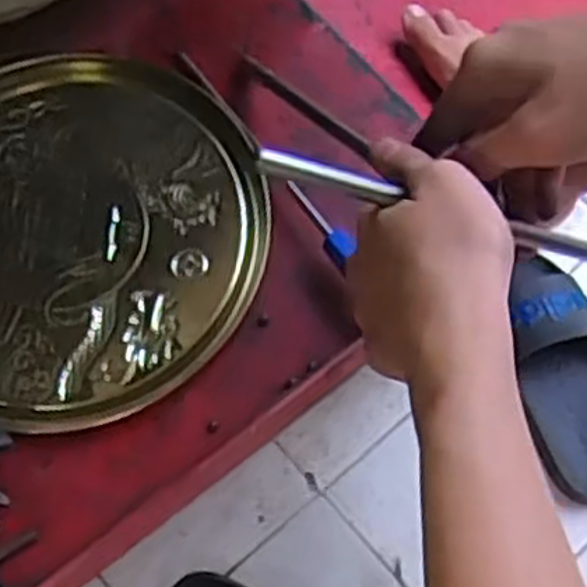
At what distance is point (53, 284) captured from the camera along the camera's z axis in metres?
0.63

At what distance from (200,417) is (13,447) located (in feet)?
0.37

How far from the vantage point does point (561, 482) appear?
84.7cm

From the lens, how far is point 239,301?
0.61 meters

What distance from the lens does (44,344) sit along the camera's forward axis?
613 millimetres

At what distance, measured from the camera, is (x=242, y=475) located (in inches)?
35.44

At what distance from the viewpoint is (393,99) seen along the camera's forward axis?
0.66 metres

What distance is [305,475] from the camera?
0.89m

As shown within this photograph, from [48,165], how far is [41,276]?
8.0cm

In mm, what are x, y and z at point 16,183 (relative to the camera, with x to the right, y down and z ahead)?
(-182, -71, 657)

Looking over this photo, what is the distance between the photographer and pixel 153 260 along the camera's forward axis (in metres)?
0.63

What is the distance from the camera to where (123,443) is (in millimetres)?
583

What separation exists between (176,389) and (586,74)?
12.73 inches

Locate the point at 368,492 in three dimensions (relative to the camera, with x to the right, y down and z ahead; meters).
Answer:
(0.069, 0.183, 0.877)

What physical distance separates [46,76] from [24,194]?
0.297ft

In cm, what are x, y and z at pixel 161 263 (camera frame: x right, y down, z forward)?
(-8.4, -1.9, 63.0)

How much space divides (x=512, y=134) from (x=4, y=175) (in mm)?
386
